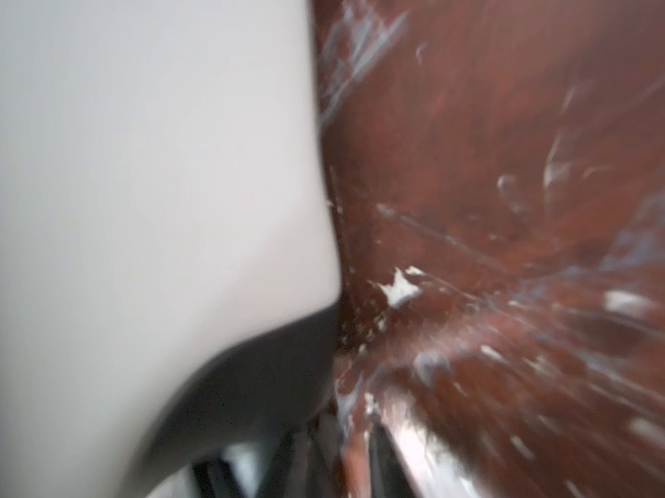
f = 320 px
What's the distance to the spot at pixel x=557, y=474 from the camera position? It's 7.7 cm away.
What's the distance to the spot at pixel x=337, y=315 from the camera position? It's 11.5 cm away.
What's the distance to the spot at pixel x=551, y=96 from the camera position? It's 7.3 cm away.
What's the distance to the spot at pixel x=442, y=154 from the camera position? It's 8.9 cm away.
